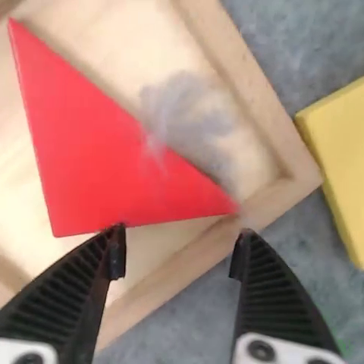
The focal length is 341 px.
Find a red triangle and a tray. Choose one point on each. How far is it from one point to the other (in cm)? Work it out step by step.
Red triangle: pixel (105, 159), depth ≈ 12.0 cm
Tray: pixel (253, 91), depth ≈ 11.8 cm
Offset across the image ≈ 5.6 cm
Depth offset = 12.0 - 11.8 = 0.2 cm
Straight-line distance = sqrt(offset across the image^2 + depth offset^2) = sqrt(5.6^2 + 0.2^2) = 5.6 cm
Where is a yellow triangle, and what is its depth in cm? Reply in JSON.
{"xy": [348, 166], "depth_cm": 12.6}
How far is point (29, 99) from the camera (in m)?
0.111
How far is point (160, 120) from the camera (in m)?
0.122
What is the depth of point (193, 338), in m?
0.150
